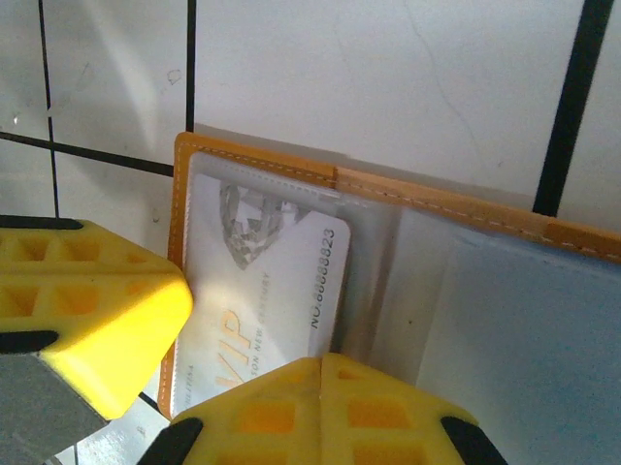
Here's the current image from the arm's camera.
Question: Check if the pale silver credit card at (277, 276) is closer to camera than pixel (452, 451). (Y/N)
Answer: N

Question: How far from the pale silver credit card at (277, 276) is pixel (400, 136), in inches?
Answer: 1.8

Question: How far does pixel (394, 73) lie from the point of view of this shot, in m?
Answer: 0.080

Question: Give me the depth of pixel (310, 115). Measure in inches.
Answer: 3.7

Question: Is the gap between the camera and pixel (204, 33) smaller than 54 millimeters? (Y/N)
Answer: N

